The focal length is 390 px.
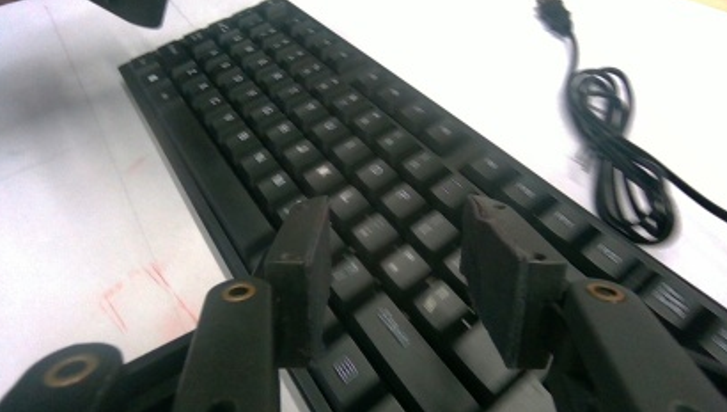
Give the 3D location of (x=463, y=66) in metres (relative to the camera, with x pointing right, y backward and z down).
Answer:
(0.065, -0.248, -0.090)

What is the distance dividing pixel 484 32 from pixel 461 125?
0.119 metres

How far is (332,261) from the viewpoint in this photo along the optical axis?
0.149 meters

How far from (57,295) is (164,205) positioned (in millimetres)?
59

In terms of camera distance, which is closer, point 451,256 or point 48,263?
point 451,256

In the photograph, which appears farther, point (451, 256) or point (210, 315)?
point (451, 256)

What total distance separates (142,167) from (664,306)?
24.5cm

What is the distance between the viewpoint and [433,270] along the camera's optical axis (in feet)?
0.473

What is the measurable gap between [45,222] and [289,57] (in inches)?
6.24

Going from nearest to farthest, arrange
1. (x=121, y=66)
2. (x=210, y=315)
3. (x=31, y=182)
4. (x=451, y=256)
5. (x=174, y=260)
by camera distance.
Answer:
1. (x=210, y=315)
2. (x=451, y=256)
3. (x=174, y=260)
4. (x=31, y=182)
5. (x=121, y=66)

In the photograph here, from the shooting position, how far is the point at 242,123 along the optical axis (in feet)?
0.661

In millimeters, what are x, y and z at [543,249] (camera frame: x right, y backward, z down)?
(36, -76, 9)

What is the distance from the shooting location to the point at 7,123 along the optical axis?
0.809 ft

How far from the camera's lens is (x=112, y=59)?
0.930ft

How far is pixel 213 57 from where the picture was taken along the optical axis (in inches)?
9.53

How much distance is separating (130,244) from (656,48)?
33.1 cm

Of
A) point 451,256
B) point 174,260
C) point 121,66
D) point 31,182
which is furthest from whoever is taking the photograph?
point 121,66

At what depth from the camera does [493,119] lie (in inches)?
8.54

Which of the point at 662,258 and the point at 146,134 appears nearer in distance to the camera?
the point at 662,258

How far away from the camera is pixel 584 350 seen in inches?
2.39

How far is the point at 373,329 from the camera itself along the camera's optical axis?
0.432 feet

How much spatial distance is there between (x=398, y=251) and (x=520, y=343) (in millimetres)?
76

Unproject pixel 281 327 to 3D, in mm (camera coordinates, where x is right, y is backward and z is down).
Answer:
(-16, -74, 23)
